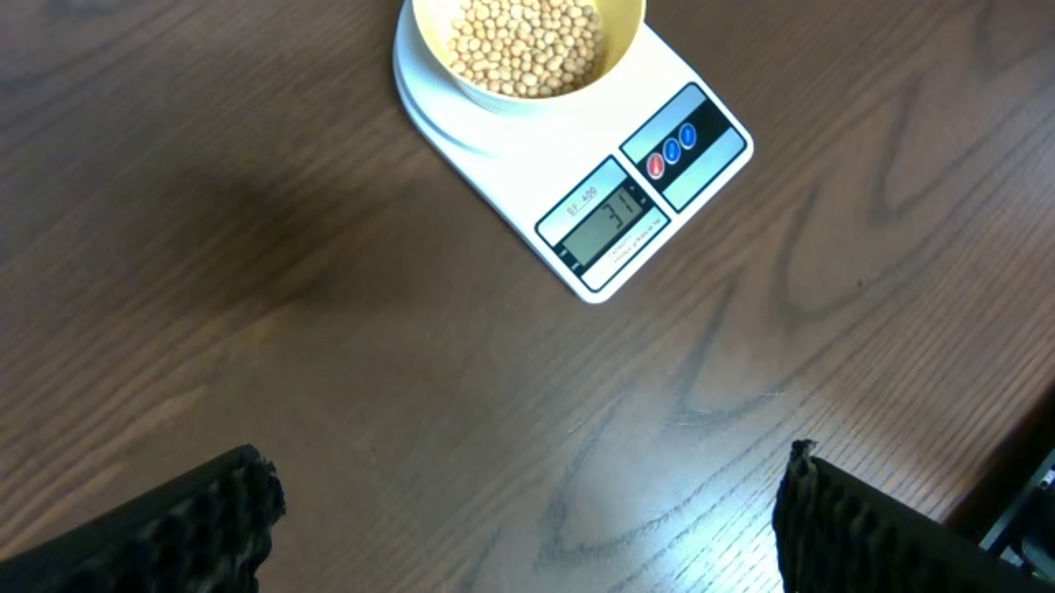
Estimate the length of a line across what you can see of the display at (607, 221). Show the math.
Real size ~ 5.2 cm
Endpoints: (573, 255), (632, 198)
Size in the image = sqrt((632 - 573)**2 + (255 - 198)**2) = 82 px
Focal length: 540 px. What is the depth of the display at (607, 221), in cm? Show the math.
Depth = focal length * real size / size in the image = 540 * 5.2 / 82 = 34.2 cm
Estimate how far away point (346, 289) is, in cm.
33.1
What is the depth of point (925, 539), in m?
0.07
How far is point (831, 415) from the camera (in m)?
0.34
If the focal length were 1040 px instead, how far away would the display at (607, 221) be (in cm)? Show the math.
Depth = focal length * real size / size in the image = 1040 * 5.2 / 82 = 66.0 cm
